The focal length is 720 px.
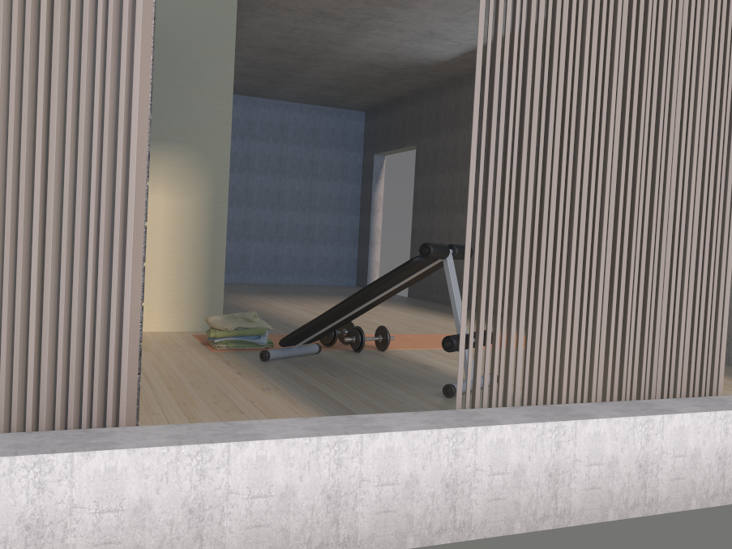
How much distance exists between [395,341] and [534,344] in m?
3.12

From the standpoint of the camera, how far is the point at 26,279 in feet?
5.54

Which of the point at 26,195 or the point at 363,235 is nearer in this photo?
the point at 26,195

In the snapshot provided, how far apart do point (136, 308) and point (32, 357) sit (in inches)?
10.2

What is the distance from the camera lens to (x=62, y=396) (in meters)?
1.72

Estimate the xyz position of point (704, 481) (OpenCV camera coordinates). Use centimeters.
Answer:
(108, 66, 227)

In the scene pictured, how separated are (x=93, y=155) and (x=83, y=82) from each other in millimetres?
169

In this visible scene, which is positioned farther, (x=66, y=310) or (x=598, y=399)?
(x=598, y=399)

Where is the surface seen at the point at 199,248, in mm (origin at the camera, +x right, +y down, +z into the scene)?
(-1229, -191, 5318)

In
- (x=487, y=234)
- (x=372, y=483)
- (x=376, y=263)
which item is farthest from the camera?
(x=376, y=263)

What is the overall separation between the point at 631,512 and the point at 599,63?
4.58ft

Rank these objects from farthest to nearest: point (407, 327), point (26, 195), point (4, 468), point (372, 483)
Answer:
1. point (407, 327)
2. point (372, 483)
3. point (26, 195)
4. point (4, 468)

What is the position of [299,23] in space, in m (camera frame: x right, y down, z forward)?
(-0.63, -2.39, 6.83)

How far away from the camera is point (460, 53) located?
759 centimetres

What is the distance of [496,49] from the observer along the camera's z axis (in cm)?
212

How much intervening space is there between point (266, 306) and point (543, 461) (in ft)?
18.7

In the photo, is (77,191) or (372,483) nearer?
(77,191)

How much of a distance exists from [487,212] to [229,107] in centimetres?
363

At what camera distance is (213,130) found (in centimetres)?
530

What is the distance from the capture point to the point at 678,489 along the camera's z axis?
223 centimetres

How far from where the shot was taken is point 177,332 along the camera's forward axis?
5.27m

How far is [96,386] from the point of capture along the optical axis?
1.75 m

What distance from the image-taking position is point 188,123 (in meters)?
5.23
